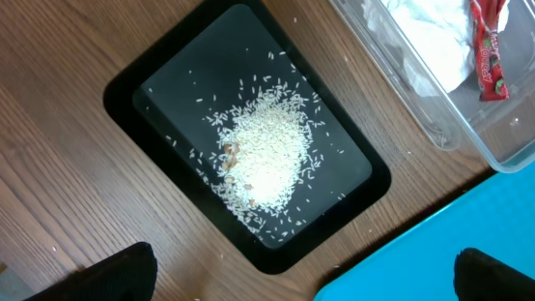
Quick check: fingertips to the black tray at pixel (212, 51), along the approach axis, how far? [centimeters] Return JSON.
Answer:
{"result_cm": 28.2}
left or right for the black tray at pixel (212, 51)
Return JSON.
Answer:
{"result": "left"}
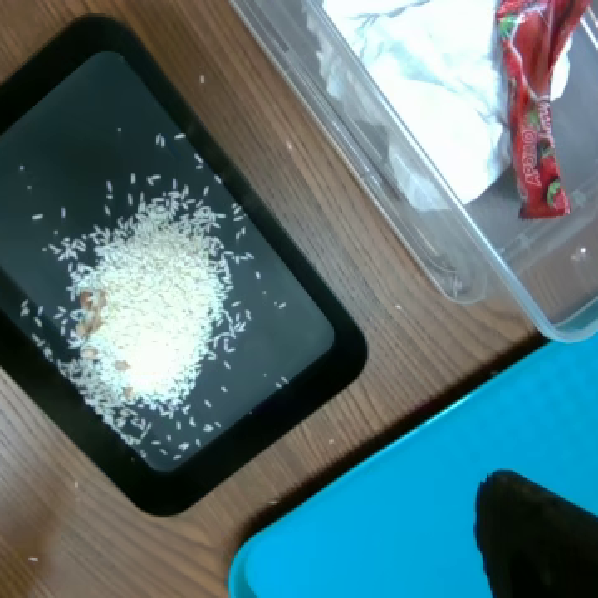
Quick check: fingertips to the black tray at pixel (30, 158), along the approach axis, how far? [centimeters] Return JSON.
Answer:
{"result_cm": 27.7}
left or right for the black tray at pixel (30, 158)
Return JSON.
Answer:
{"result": "left"}
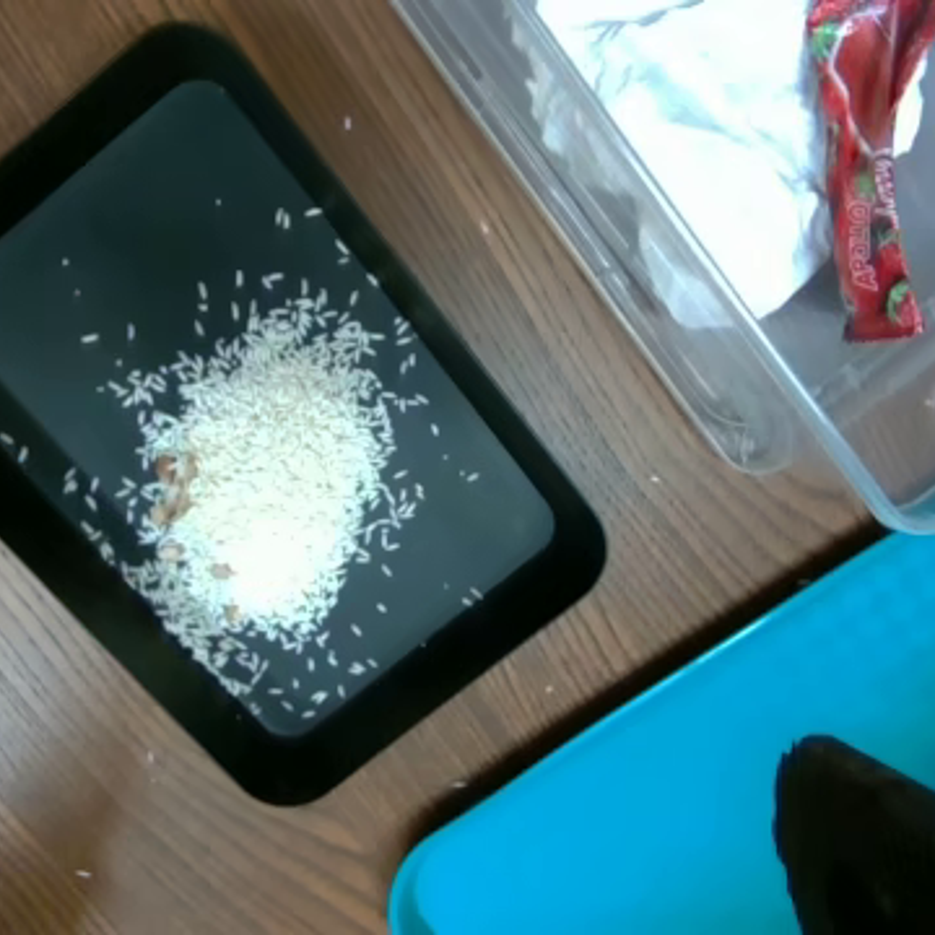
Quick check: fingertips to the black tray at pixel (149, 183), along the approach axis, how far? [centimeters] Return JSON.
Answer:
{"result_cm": 28.5}
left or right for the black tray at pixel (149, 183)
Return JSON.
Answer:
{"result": "left"}
